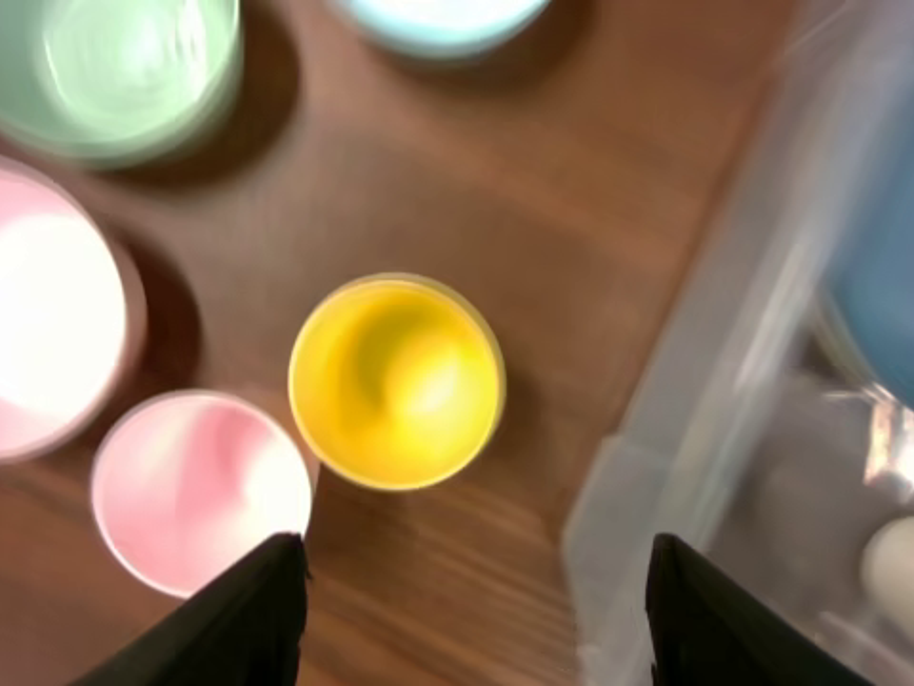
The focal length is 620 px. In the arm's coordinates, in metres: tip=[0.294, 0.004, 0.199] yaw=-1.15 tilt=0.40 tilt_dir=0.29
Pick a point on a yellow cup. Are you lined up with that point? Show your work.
Yellow cup: pixel (397, 368)
Where the gripper would land: (455, 391)
Error right in the picture ~ -0.029 m
Error up in the picture ~ 0.010 m
Picture right, in the arm's axes = (cos(yaw), sin(yaw)) = (cos(-1.15), sin(-1.15)) = (0.408, -0.913)
Picture up, in the arm's axes = (-sin(yaw), cos(yaw)) = (0.913, 0.408)
Move = error right * picture right + error up * picture up = -0.029 * (0.408, -0.913) + 0.010 * (0.913, 0.408) = (-0.003, 0.031) m
Target = tip + move = (0.294, 0.004) + (-0.003, 0.031) = (0.291, 0.035) m
Distance to move = sqrt((-0.003)**2 + 0.031**2) = 0.031 m
Lined up (within 0.02 m)? 0.031 >= 0.02, so no
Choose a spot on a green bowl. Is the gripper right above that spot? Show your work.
Green bowl: pixel (101, 77)
Where the gripper would land: (455, 391)
Error right in the picture ~ -0.168 m
Error up in the picture ~ 0.146 m
Picture right, in the arm's axes = (cos(yaw), sin(yaw)) = (cos(-1.15), sin(-1.15)) = (0.408, -0.913)
Picture up, in the arm's axes = (-sin(yaw), cos(yaw)) = (0.913, 0.408)
Move = error right * picture right + error up * picture up = -0.168 * (0.408, -0.913) + 0.146 * (0.913, 0.408) = (0.065, 0.213) m
Target = tip + move = (0.294, 0.004) + (0.065, 0.213) = (0.359, 0.217) m
Distance to move = sqrt(0.065**2 + 0.213**2) = 0.223 m
Lined up (within 0.02 m)? 0.223 >= 0.02, so no
